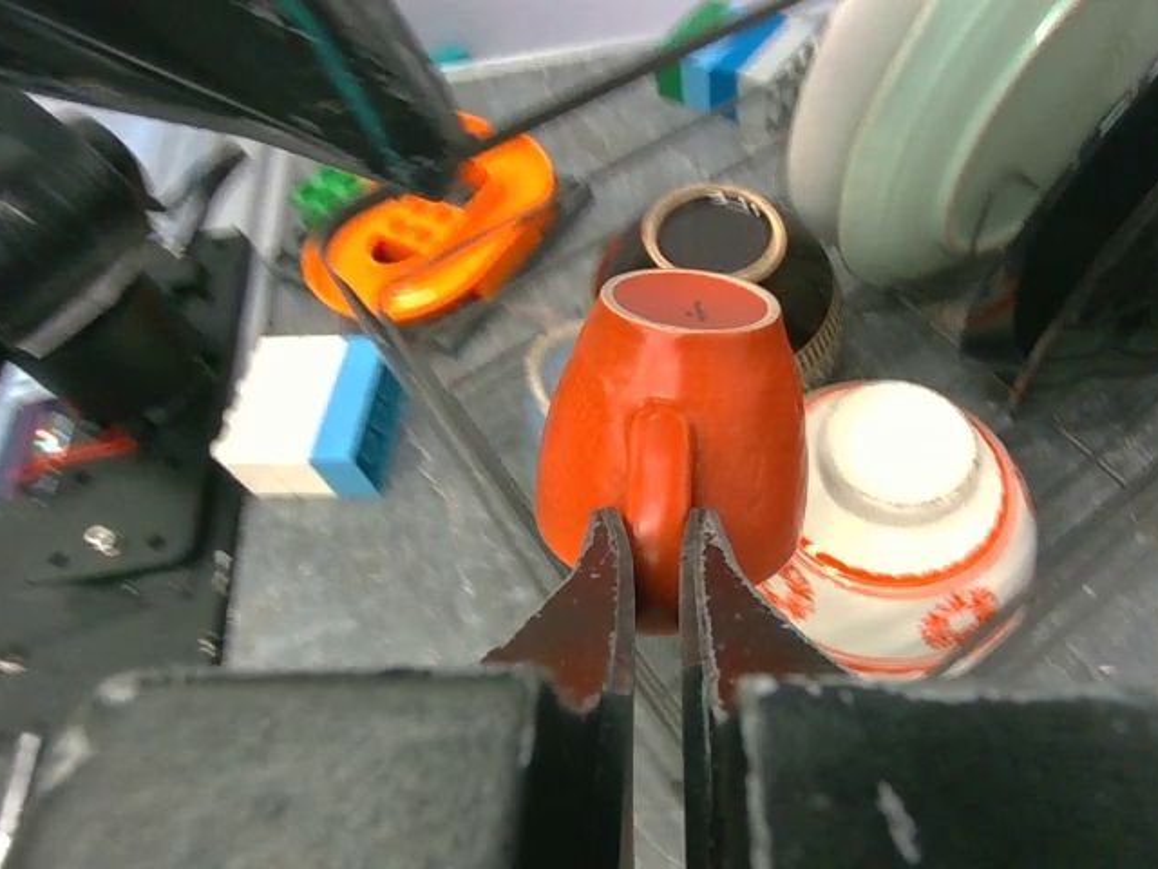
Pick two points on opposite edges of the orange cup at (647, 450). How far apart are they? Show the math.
True size ≈ 5.7 cm
Edge pixels: (541, 450), (806, 450)
Apparent size = 806 − 541 = 265 px
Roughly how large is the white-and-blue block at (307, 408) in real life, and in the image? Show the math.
True size ≈ 7.2 cm
Edge pixels: (307, 337), (307, 496)
Apparent size = 496 − 337 = 159 px
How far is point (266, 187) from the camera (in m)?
0.450
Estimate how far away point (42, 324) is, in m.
0.279
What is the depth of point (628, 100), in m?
0.480
